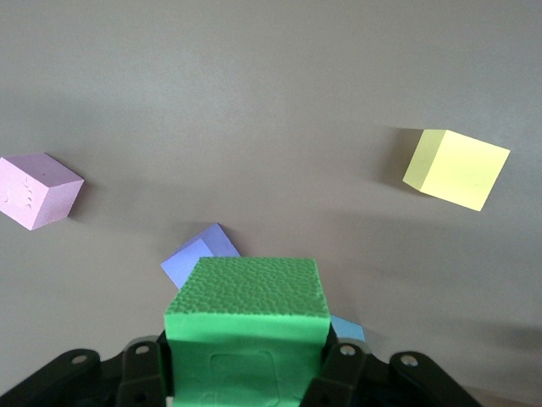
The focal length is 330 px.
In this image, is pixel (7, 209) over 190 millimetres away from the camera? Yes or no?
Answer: Yes
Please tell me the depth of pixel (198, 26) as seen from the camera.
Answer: Roughly 357 millimetres
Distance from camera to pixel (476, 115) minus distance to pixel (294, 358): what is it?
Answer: Roughly 226 millimetres
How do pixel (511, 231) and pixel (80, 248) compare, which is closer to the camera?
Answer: Pixel (511, 231)
